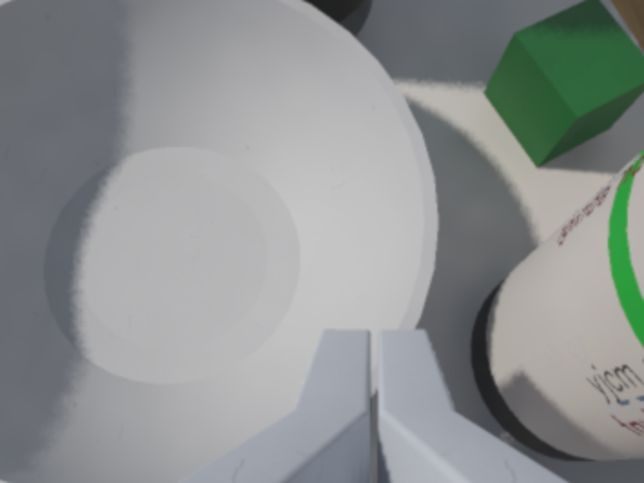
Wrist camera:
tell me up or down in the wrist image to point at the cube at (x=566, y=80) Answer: Head up to aim at the cube at (x=566, y=80).
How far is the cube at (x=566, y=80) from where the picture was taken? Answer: 17.2 centimeters or so.
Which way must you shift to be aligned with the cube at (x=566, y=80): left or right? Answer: It's right for the cube at (x=566, y=80).
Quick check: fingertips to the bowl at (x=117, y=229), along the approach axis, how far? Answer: I'd say 6.1 centimeters.
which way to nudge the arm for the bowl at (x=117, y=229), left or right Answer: Going by the photo, left.
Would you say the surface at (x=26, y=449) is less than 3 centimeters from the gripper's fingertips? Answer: no
